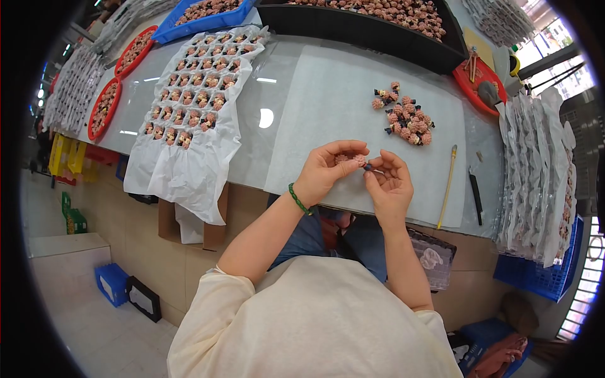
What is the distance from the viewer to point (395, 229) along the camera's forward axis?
0.898ft

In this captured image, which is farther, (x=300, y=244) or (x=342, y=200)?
(x=300, y=244)

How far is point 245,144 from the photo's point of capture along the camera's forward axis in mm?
340

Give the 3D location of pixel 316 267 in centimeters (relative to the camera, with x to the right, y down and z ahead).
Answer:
(0.1, 13.9, 32.0)

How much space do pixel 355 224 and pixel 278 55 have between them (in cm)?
48.6

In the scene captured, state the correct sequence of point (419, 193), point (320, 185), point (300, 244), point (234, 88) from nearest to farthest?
point (320, 185)
point (234, 88)
point (419, 193)
point (300, 244)

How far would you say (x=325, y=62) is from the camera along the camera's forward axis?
0.348 metres

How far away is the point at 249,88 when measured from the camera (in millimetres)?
343

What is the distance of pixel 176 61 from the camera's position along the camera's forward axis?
316 millimetres

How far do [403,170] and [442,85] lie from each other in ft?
0.978

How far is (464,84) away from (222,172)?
574mm

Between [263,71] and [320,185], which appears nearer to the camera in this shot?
[320,185]

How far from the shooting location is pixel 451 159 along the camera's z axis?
327 millimetres

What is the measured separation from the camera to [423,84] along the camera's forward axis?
13.72 inches

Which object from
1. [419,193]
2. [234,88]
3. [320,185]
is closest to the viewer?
[320,185]

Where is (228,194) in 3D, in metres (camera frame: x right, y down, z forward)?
(-0.498, 0.035, 1.023)

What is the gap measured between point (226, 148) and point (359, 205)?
25.3 centimetres

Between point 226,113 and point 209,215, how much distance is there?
0.187 m

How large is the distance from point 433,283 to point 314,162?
1.034 m

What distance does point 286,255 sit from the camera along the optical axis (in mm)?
471

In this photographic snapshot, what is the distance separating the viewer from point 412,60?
0.351 m

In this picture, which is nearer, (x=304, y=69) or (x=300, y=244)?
(x=304, y=69)

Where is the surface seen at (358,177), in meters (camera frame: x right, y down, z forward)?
(0.072, -0.018, 0.327)
